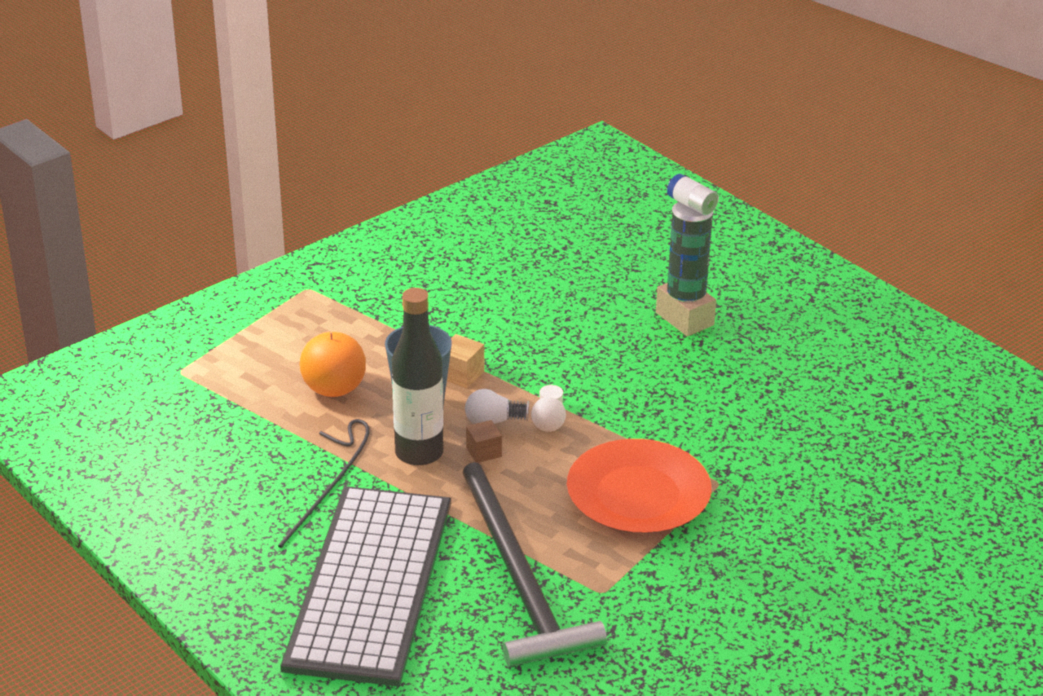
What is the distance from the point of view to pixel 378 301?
2.643 metres

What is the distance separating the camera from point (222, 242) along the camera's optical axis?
4433 mm

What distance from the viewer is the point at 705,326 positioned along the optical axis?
2597 millimetres

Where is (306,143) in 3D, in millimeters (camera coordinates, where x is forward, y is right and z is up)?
(4801, -531, 507)

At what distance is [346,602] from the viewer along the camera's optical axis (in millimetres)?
2142

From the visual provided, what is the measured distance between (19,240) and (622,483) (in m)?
1.766

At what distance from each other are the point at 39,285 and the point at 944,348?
1861 millimetres

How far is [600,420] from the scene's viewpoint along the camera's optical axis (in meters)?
2.437

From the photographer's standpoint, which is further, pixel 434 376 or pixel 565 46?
pixel 565 46

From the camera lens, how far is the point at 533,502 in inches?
90.88

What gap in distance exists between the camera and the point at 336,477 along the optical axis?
91.89 inches

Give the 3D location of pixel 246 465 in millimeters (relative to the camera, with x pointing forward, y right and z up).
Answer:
(2358, -334, -143)

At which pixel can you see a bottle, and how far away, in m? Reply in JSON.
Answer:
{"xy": [417, 385], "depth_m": 2.290}

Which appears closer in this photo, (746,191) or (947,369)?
(947,369)

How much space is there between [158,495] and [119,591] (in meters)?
0.147

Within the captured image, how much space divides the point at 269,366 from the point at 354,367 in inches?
5.81

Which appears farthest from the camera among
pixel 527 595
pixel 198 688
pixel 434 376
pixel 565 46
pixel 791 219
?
pixel 565 46

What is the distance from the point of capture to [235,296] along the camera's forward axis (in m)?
2.650
